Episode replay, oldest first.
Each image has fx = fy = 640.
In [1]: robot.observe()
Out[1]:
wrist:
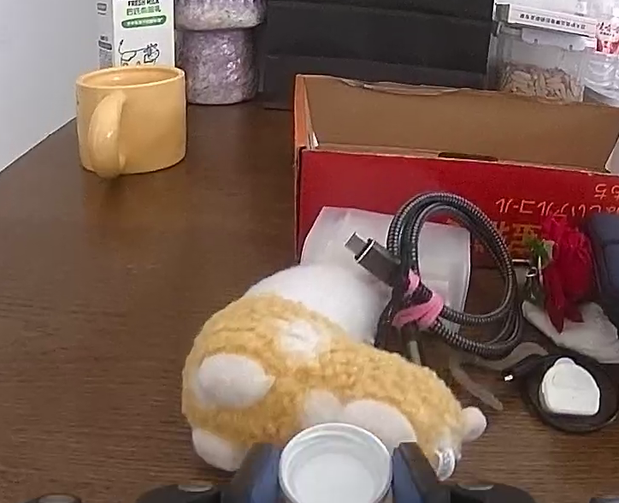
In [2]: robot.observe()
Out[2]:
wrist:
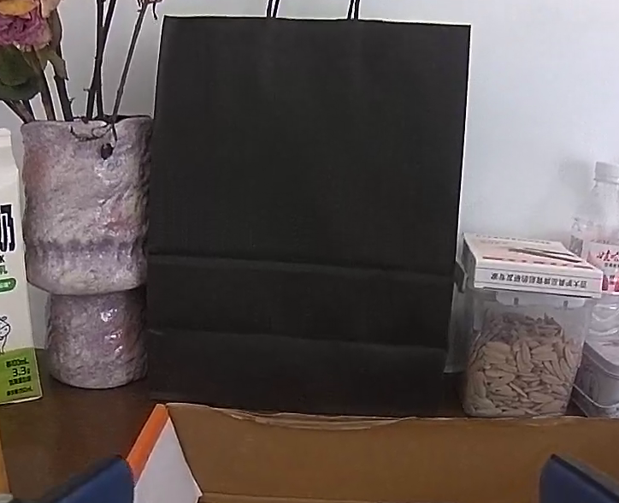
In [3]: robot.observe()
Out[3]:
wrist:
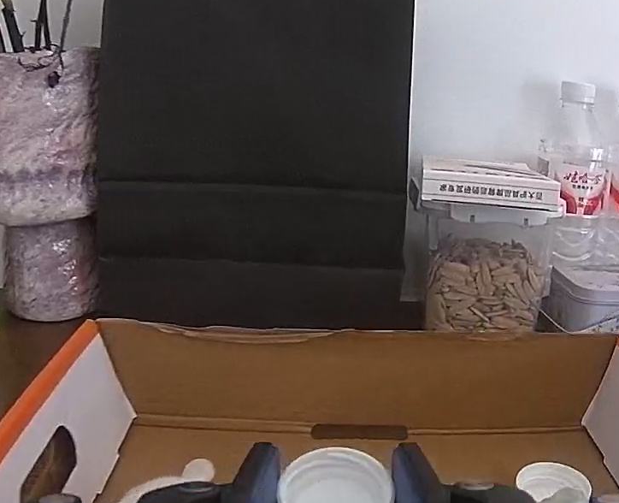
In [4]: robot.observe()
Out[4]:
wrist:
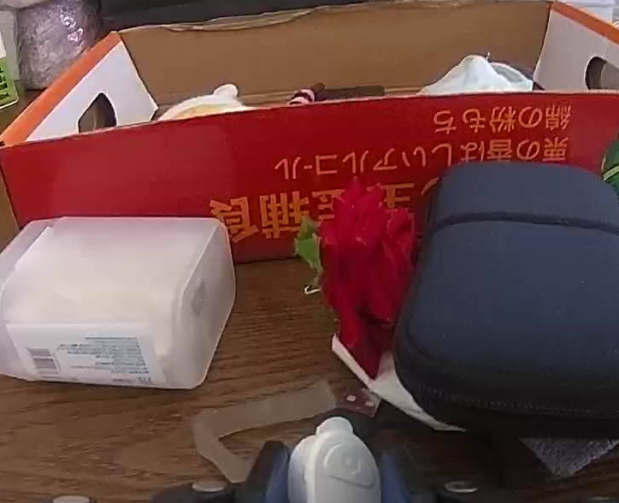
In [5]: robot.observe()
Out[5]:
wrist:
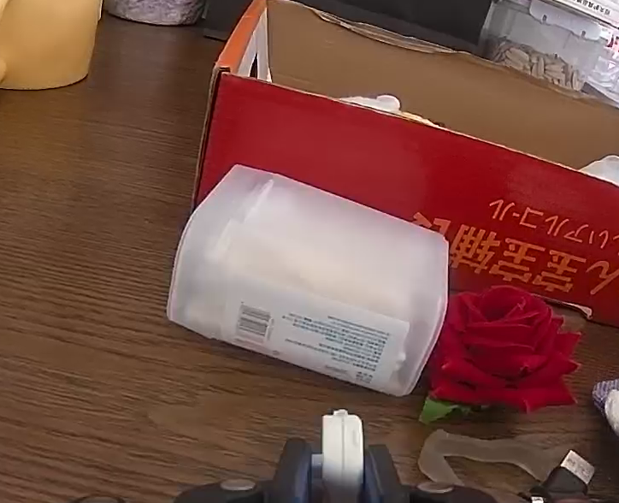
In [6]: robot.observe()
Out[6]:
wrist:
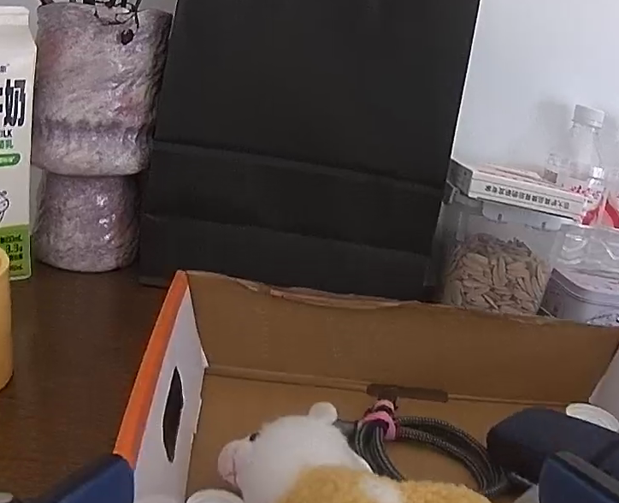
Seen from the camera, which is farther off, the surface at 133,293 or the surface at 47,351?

It would be the surface at 133,293.

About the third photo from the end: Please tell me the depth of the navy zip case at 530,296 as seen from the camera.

149 mm from the camera.

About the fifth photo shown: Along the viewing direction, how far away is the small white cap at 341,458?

It's about 137 mm away.

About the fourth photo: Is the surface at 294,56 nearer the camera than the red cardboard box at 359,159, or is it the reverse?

the red cardboard box at 359,159

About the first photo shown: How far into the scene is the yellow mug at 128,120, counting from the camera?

The camera is 494 mm from the yellow mug at 128,120.

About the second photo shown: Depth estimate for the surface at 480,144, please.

596 mm from the camera.

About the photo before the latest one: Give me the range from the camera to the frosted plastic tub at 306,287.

Close to 189 mm.

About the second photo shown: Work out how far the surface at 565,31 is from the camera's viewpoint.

I'd estimate 568 mm.

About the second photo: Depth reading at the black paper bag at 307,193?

Somewhere near 507 mm.

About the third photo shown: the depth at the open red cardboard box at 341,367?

Depth: 369 mm.

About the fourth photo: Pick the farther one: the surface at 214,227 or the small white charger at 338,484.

Probably the surface at 214,227.

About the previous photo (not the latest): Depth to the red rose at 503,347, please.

Depth: 199 mm.

